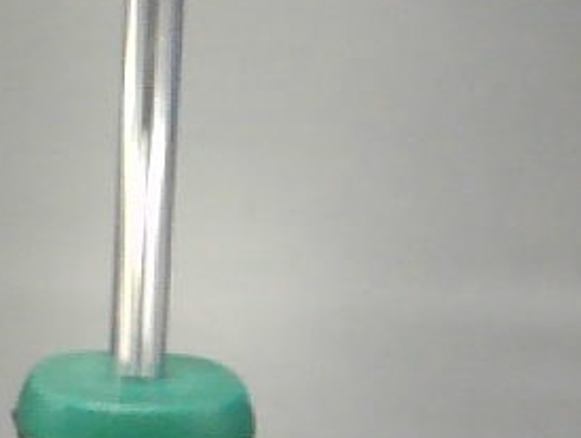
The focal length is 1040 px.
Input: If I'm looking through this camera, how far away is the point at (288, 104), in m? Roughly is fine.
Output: The camera is 1.88 m from the point at (288, 104).
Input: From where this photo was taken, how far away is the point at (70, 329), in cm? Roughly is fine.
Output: About 148 cm.
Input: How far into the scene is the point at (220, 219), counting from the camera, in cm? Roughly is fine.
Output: Its depth is about 167 cm.
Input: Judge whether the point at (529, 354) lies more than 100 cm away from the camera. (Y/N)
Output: Y
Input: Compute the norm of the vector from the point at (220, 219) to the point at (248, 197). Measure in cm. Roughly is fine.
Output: Straight line: 6 cm.
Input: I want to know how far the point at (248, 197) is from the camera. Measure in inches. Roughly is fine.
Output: Estimated at 67 in.
